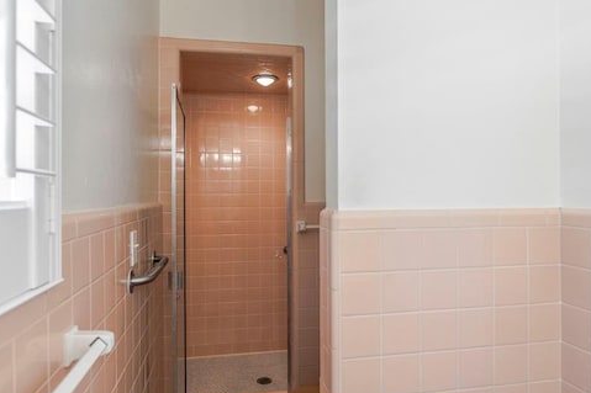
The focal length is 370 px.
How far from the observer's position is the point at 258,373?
2662mm

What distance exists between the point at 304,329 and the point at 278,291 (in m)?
0.97

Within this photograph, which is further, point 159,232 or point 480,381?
point 159,232

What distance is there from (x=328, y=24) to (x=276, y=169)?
2192 millimetres

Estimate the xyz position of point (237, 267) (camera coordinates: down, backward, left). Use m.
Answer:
(0.59, -3.04, 0.48)

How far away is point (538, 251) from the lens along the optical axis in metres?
1.02

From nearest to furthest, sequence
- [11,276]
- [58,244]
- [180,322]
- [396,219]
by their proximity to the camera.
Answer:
[11,276], [58,244], [396,219], [180,322]

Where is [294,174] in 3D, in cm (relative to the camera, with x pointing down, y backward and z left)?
(-13, -215, 1)

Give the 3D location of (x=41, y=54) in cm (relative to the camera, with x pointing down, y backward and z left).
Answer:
(-21, -53, 37)

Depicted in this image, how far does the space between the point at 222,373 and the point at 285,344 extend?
1.95 feet

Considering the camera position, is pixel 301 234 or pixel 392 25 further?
pixel 301 234

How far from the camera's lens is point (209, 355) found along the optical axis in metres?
2.91

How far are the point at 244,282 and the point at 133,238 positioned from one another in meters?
1.94

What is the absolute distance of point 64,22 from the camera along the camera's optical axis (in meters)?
0.68

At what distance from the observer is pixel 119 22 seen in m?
1.10

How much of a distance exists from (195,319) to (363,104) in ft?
8.25

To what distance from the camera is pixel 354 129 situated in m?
0.94

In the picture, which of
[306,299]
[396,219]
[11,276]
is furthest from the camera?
[306,299]

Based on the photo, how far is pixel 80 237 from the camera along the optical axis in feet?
2.32

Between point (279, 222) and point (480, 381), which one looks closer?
point (480, 381)

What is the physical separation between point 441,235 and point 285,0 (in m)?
1.75

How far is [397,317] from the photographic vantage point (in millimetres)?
939

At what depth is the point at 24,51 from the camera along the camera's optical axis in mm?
466
